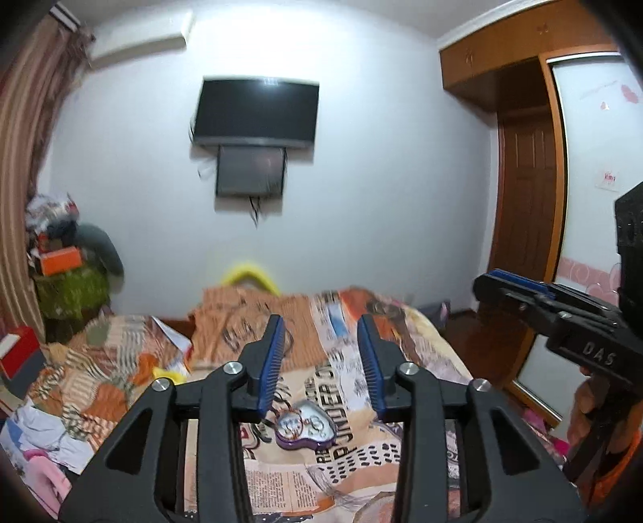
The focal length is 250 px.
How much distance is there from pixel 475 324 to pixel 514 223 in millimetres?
1014

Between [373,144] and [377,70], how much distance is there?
2.027ft

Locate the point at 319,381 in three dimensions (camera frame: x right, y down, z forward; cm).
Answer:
(-0.5, 26.0, 48.4)

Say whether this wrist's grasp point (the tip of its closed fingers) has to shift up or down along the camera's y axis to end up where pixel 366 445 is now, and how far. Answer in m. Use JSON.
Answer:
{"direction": "down", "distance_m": 0.254}

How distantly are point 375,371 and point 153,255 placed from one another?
5.430 ft

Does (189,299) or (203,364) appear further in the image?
(189,299)

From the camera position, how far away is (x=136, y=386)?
55.7 cm

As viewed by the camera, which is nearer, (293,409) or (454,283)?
(293,409)

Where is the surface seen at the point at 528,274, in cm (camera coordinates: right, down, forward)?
(167.0, 12.4, 147.9)

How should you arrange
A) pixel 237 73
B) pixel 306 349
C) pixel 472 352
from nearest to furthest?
pixel 306 349 → pixel 237 73 → pixel 472 352

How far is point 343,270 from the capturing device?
1678 millimetres

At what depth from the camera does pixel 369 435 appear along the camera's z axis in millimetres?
322

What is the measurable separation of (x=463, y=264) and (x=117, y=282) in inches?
110.22

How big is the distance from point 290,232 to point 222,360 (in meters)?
1.051

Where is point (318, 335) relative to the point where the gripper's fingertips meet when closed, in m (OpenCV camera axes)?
(-0.012, 0.219, 0.666)

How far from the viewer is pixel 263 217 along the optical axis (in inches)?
57.52

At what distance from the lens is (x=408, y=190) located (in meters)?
1.661

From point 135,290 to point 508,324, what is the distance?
9.586ft

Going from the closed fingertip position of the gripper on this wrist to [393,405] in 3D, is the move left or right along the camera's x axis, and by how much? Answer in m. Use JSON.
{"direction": "right", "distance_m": 0.022}

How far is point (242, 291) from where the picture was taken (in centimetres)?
82.2

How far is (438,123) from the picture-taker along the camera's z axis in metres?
1.594

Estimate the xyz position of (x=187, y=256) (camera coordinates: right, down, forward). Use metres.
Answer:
(-0.847, -0.017, 1.385)

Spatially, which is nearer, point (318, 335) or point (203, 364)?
point (203, 364)

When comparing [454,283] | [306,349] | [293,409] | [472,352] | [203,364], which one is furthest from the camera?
[454,283]

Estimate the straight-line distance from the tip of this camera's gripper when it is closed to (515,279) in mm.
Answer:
144

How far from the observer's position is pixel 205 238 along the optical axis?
1.394m

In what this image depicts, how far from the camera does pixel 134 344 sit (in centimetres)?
73.2
